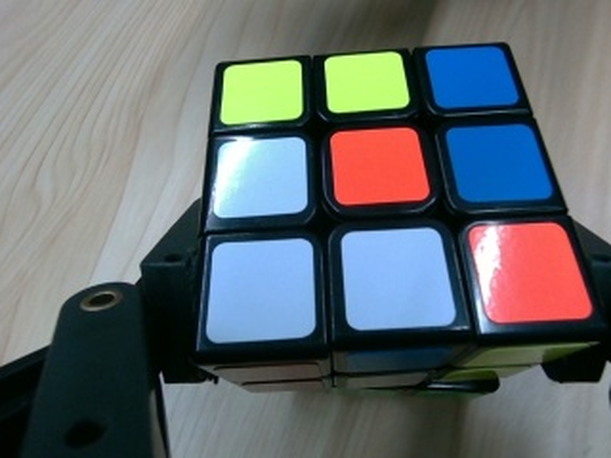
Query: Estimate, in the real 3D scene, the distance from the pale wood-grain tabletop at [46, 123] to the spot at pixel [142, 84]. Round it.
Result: 4 cm.
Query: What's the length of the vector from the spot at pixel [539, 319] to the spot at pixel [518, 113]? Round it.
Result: 4 cm.
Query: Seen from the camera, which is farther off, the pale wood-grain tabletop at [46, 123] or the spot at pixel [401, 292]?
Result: The pale wood-grain tabletop at [46, 123].
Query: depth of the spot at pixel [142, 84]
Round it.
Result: 18 cm.
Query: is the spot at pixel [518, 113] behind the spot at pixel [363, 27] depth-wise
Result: No.
